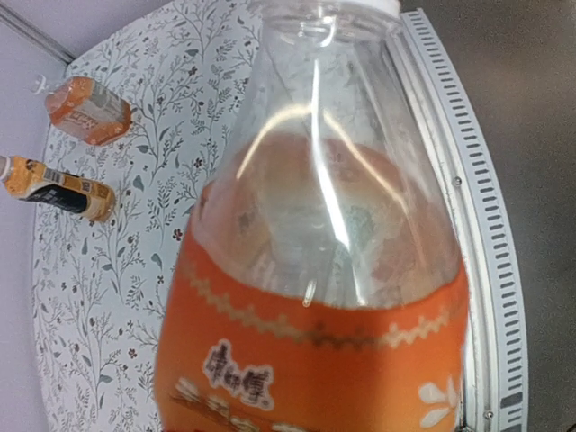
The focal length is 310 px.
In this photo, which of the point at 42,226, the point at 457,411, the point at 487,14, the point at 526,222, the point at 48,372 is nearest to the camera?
the point at 457,411

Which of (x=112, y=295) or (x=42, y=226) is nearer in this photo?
(x=112, y=295)

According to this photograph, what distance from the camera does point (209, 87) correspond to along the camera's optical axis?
1.471 feet

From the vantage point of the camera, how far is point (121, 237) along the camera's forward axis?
43.6 cm

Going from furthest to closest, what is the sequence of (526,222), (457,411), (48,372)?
(48,372) → (526,222) → (457,411)

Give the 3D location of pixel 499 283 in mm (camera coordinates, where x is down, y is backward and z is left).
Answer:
(79, -276, -235)

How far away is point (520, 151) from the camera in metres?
0.295

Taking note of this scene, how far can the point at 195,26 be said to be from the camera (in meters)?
0.502

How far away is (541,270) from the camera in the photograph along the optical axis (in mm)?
262

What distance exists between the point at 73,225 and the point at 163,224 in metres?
0.232

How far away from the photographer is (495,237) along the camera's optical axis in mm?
288

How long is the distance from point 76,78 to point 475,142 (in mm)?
555

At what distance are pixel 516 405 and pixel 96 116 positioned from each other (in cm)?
71.0

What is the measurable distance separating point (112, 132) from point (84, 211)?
0.154 meters

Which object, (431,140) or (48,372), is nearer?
(431,140)

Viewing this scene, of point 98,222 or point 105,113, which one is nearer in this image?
point 105,113

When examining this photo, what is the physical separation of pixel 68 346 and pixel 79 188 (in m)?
0.305

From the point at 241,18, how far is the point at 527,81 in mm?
474

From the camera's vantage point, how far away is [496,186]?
11.74 inches

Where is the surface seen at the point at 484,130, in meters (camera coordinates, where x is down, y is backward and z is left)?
(-0.100, -0.314, -0.245)

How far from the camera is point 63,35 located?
1.981 ft

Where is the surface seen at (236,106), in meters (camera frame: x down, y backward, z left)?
(-0.152, -0.423, 0.071)

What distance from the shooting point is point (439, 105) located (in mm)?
338
